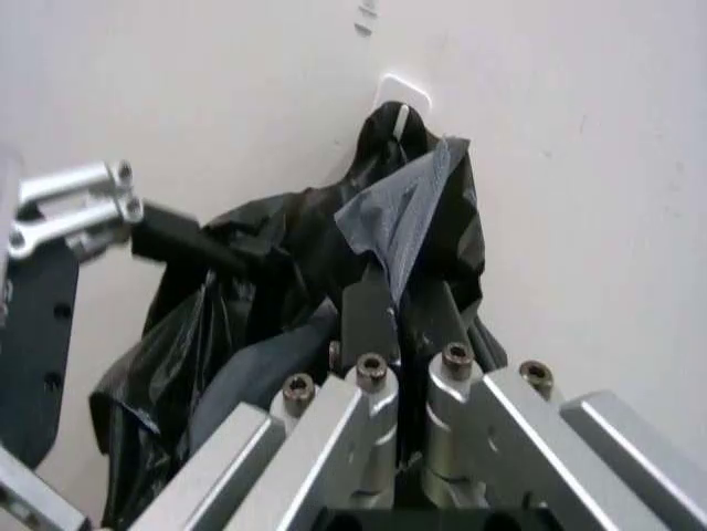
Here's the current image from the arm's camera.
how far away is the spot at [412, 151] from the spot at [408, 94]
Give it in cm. approx. 7.1 centimetres
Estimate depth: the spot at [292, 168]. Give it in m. approx. 0.318 metres
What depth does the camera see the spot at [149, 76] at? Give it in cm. approx. 31.1 centimetres
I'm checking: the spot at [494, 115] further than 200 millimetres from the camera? yes
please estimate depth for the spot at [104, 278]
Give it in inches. approx. 12.6 inches
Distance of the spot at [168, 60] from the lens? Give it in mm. approx. 310 millimetres
